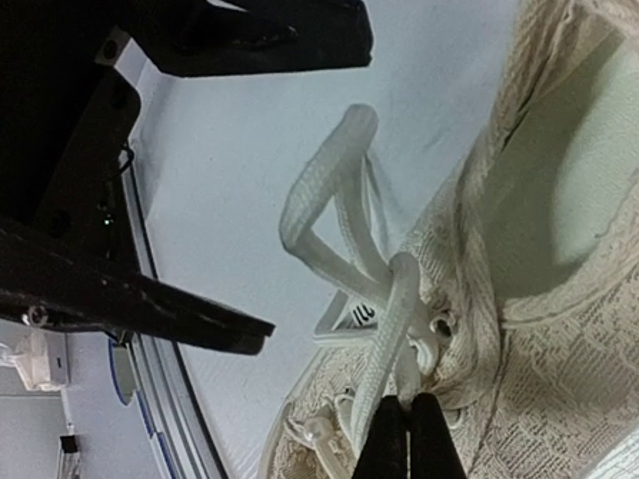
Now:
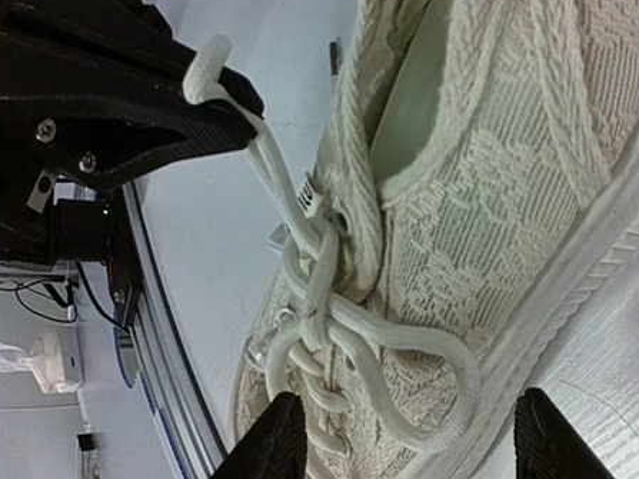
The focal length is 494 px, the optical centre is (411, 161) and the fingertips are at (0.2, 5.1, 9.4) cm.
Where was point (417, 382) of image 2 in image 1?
out of view
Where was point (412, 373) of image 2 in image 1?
out of view
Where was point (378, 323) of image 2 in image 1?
[476, 435]
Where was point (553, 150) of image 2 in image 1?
out of view
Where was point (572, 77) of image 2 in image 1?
out of view
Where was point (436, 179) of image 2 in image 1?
[573, 317]
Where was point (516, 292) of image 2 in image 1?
[628, 426]
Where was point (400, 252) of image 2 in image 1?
[518, 375]
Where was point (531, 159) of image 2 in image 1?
out of view
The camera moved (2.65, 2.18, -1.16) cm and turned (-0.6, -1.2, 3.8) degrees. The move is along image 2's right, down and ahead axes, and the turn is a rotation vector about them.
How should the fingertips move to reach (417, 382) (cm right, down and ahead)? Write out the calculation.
Same point in image 1: out of view, so can't triangulate
Estimated depth ≈ 10.2 cm
Right of the camera ≈ 0.1 cm
Down from the camera ≈ 4.9 cm
From the fingertips = (right, down, depth) - fingertips = (0.1, 4.9, 10.2) - (0.2, 5.1, 9.4) = (-0.1, -0.2, 0.8) cm
Between the fingers? maybe
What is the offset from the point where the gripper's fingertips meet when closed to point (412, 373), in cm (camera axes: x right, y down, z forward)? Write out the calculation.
Same point in image 1: out of view, so can't triangulate
Estimated depth ≈ 10.2 cm
Right of the camera ≈ 0.0 cm
Down from the camera ≈ 4.7 cm
From the fingertips = (right, down, depth) - fingertips = (0.0, 4.7, 10.2) - (0.2, 5.1, 9.4) = (-0.2, -0.4, 0.8) cm
Between the fingers? maybe
